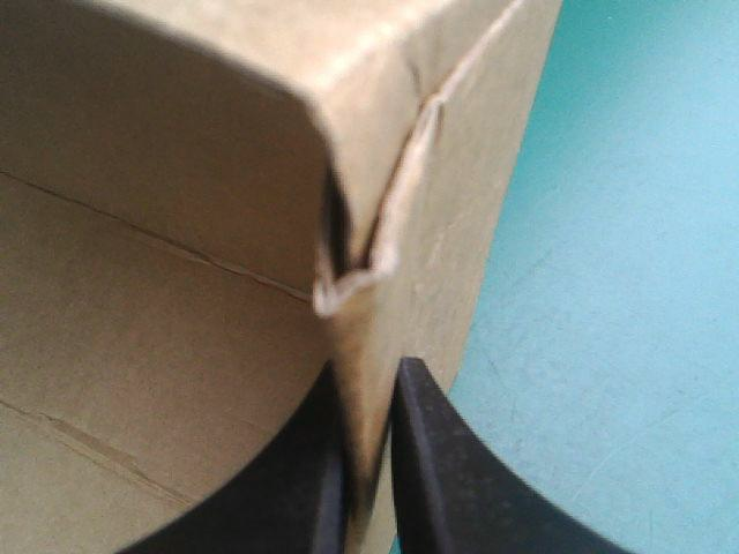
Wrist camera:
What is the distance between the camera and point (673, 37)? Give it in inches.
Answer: Roughly 13.5 inches from the viewpoint.
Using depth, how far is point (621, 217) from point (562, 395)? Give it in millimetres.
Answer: About 98 millimetres apart.
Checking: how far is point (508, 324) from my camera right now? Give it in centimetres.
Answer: Close to 25.9 centimetres.
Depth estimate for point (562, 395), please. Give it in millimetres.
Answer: Its depth is about 243 millimetres.
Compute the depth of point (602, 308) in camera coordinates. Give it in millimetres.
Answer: Roughly 261 millimetres.
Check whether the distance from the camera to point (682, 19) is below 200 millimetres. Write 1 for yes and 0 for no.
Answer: 0
